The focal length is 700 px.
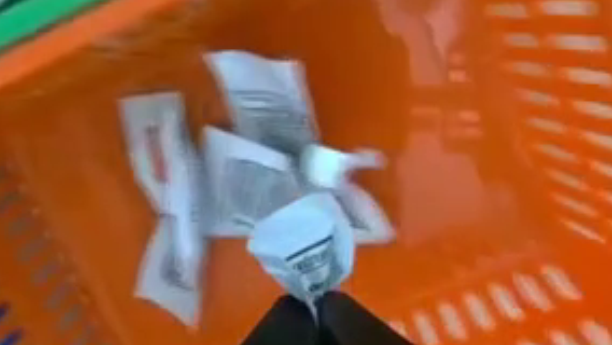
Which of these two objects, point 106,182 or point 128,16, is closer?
point 128,16

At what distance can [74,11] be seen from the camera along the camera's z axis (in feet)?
0.391

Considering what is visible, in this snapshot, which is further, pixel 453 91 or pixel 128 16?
pixel 453 91

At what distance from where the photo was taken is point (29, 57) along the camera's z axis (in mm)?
121

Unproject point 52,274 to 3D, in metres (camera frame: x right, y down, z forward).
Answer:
(-0.068, 0.028, 0.182)

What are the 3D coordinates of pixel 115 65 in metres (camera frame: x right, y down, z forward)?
(-0.046, -0.026, 0.166)

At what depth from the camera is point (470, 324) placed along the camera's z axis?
17.9 cm

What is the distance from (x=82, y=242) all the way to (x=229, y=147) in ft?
0.172

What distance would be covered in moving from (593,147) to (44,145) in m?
0.133

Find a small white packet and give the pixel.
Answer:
(304,246)

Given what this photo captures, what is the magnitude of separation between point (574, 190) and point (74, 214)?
12.8cm

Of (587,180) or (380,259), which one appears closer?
(587,180)

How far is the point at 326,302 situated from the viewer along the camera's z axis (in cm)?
9.9

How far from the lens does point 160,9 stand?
12.0 cm

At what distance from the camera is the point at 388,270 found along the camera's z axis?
19.2cm

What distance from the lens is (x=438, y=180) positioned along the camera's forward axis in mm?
185

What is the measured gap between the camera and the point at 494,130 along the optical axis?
0.593 ft

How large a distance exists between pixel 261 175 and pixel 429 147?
44 mm
